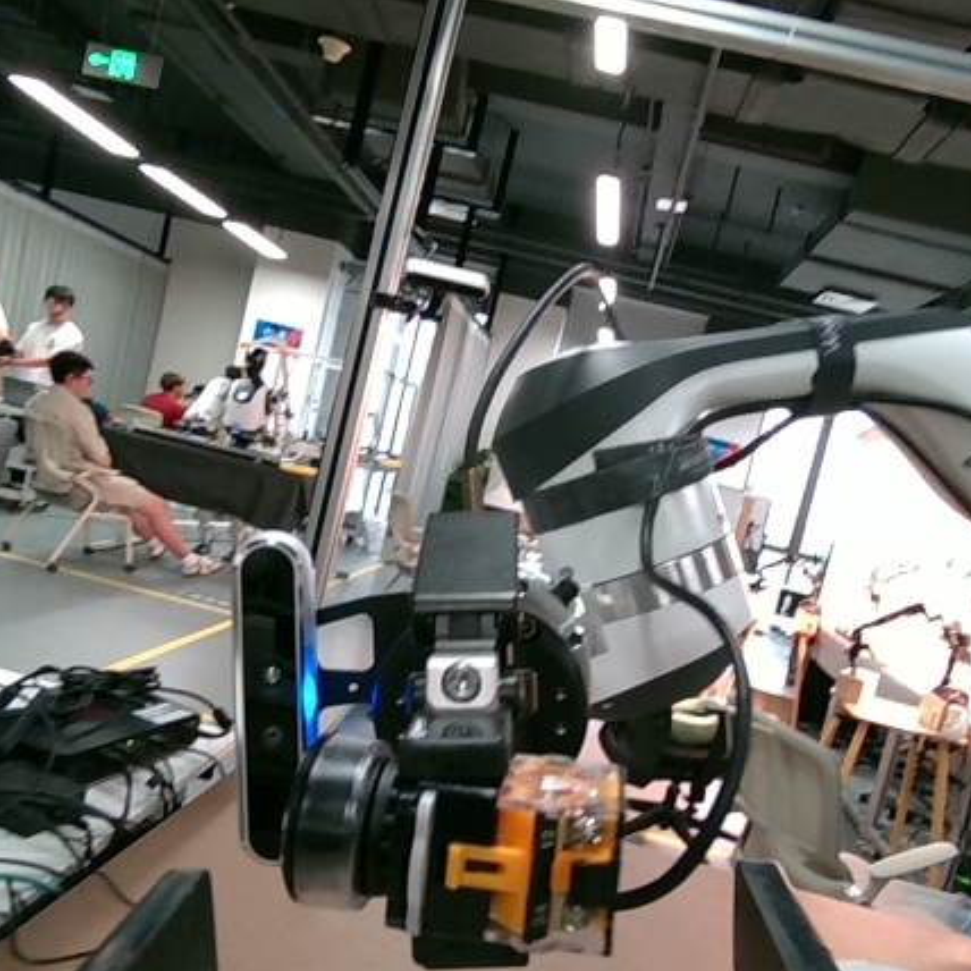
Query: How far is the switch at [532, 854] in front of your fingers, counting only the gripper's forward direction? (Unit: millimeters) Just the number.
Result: 96
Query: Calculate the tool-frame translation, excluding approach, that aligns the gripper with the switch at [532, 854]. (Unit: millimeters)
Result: right 10 and down 37
